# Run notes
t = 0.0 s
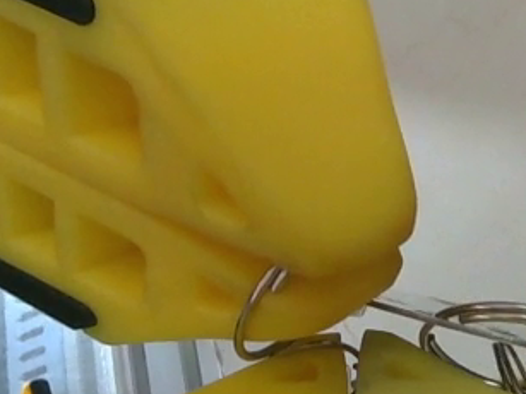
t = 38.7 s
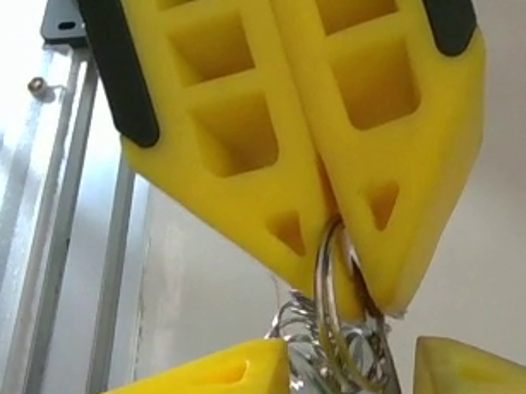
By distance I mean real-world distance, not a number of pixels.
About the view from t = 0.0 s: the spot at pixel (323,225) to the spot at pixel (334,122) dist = 0.011 m
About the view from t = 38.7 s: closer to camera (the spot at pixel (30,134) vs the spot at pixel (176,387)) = the spot at pixel (176,387)
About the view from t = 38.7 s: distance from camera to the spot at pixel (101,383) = 0.323 m
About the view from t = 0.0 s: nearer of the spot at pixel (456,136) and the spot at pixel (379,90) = the spot at pixel (379,90)
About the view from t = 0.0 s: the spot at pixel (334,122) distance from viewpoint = 0.068 m
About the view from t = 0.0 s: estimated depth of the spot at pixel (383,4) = 0.340 m
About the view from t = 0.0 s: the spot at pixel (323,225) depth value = 0.065 m
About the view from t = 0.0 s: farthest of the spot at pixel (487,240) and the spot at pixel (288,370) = the spot at pixel (487,240)
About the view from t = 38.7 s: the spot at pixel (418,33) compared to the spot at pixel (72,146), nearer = the spot at pixel (418,33)
